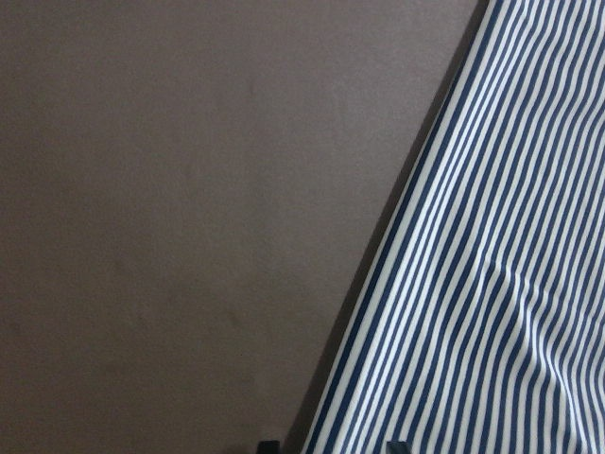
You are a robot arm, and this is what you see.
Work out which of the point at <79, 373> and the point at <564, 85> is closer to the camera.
The point at <79, 373>
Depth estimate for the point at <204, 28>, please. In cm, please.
About 16.3 cm
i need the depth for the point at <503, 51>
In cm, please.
About 20.8 cm
